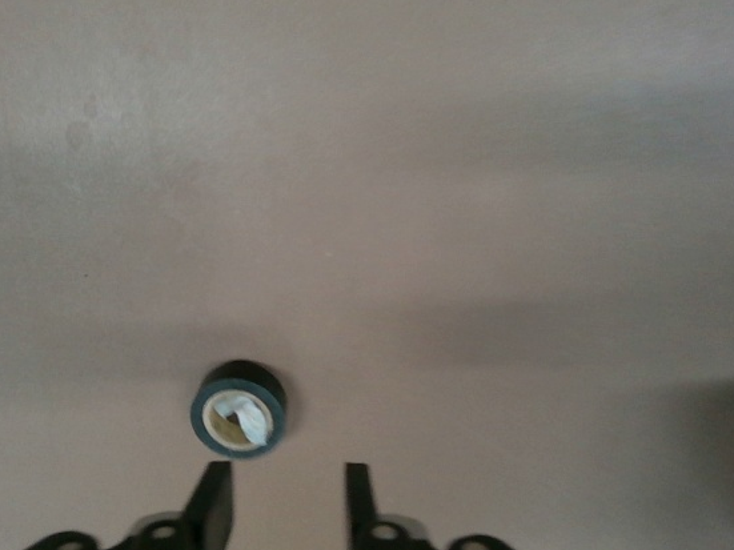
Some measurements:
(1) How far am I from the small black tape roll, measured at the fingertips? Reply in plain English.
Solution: It measures 11.2 cm.
